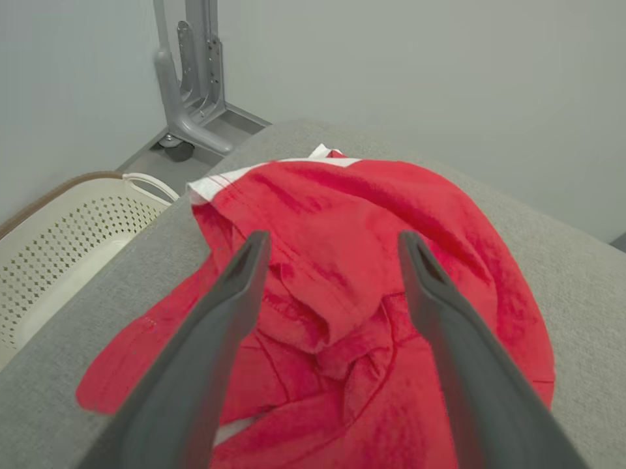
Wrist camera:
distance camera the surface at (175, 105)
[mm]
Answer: 667 mm
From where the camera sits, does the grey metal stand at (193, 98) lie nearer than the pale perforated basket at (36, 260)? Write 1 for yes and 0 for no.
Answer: 0
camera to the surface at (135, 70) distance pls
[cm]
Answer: 55.0 cm
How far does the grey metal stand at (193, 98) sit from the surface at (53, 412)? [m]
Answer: 0.765 m
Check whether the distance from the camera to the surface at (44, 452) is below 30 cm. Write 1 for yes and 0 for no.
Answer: 1
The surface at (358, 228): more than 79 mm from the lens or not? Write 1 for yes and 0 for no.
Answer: 1
